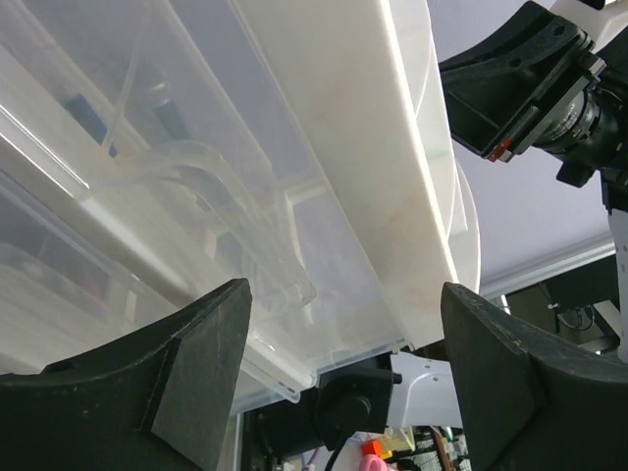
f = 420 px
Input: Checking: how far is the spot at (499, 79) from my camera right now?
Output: Looks like 27.9 cm.
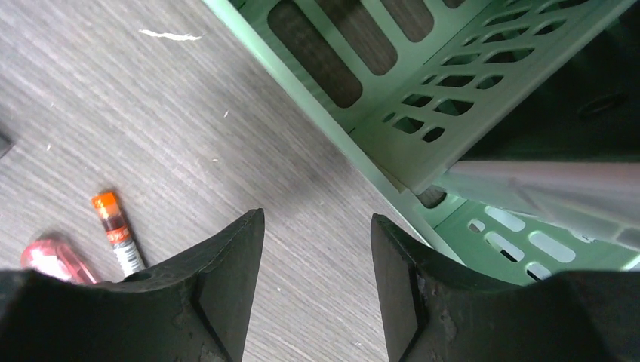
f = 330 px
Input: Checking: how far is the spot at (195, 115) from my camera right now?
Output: Looks like 16.1 cm.
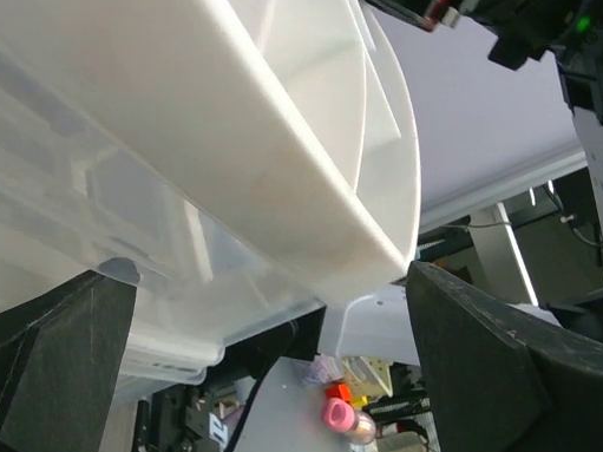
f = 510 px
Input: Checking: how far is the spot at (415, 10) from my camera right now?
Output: Looks like 26.5 cm.
